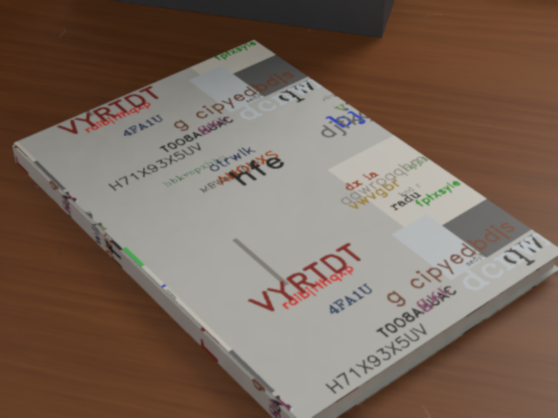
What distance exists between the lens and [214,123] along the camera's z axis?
0.51 metres

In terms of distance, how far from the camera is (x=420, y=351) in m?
0.41

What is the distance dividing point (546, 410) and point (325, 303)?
90 millimetres

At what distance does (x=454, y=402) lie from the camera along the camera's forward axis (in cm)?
40.1

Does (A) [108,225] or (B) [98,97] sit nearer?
(A) [108,225]

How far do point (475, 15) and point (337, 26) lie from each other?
79mm

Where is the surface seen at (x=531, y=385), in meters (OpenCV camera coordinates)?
(0.093, 0.065, 0.407)

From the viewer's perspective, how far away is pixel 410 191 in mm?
474

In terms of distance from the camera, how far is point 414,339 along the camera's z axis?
410mm

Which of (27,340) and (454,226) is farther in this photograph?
(454,226)

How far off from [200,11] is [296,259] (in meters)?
0.21

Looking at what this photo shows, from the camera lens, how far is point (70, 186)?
1.559 feet

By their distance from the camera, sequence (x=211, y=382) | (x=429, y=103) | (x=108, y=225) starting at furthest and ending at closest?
(x=429, y=103), (x=108, y=225), (x=211, y=382)

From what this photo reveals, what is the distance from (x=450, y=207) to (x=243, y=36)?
0.18 metres

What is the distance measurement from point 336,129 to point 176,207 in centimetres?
8.9

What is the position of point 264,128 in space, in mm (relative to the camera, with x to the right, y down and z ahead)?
(-7, -37, 507)

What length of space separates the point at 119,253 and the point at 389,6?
0.753ft

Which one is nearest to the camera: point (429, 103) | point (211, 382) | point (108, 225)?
point (211, 382)

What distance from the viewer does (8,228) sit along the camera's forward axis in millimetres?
471

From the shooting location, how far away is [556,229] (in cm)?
47.2

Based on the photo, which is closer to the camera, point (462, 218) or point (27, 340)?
point (27, 340)

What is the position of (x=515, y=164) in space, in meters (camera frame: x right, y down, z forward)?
(0.109, -0.021, 0.506)

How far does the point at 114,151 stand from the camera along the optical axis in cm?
49.4
